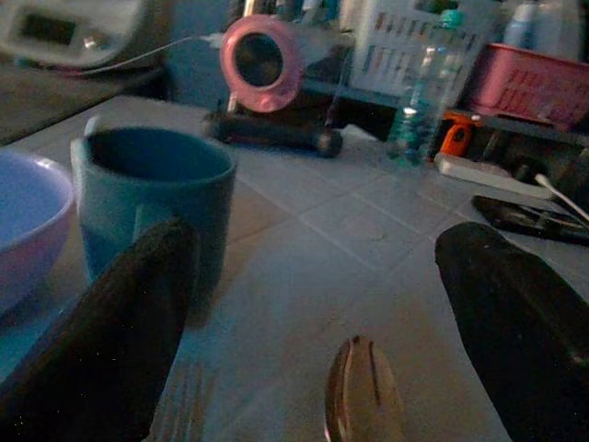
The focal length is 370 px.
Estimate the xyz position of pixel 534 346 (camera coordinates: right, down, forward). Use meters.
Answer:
(0.041, 0.022, 0.064)

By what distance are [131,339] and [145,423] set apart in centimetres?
2.0

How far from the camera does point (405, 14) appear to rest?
23.13 inches

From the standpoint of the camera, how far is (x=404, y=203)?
17.96 inches

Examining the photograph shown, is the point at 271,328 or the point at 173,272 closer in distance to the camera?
the point at 173,272

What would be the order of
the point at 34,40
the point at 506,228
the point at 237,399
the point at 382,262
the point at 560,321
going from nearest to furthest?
1. the point at 560,321
2. the point at 237,399
3. the point at 382,262
4. the point at 506,228
5. the point at 34,40

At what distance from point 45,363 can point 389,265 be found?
28.6 cm

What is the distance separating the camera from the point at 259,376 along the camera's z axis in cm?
18.8

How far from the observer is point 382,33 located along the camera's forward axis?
59.9cm

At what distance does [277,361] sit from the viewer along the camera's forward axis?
19.8 cm

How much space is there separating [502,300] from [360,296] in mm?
200

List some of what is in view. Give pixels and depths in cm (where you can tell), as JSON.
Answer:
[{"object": "blue cup", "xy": [152, 199]}, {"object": "spoon", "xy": [360, 395], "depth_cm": 15.9}]

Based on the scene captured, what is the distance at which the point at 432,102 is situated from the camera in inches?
21.93

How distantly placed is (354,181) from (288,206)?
0.465ft

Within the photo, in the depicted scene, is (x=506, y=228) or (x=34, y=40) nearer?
(x=506, y=228)

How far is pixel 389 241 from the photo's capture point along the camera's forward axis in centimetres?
35.4

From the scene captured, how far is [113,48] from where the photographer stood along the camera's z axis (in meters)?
0.627

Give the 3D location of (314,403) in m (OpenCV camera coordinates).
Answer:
(0.010, 0.090, 0.178)
